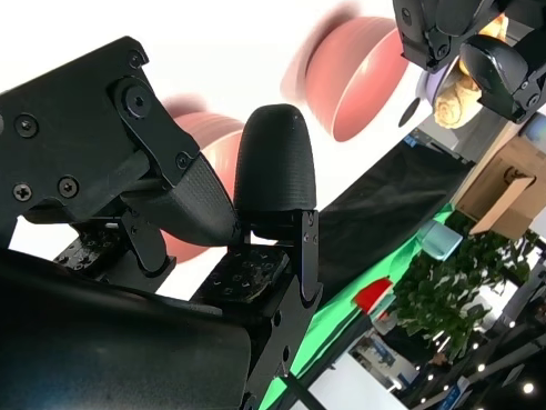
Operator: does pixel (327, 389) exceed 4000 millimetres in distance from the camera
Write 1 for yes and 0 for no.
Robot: 0
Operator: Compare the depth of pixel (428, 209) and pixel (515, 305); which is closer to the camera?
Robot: Pixel (428, 209)
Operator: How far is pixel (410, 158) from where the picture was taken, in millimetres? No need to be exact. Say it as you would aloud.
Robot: One thousand one hundred forty-two millimetres
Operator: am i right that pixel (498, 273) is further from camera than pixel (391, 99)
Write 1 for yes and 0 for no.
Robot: 1
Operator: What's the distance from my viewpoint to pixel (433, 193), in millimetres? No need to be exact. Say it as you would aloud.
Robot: One thousand one hundred eight millimetres
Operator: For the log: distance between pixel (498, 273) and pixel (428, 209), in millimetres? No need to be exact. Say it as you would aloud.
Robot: Three thousand five hundred sixty-nine millimetres
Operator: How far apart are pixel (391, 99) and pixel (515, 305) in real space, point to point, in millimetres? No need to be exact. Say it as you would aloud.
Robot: Five thousand six hundred thirty-six millimetres
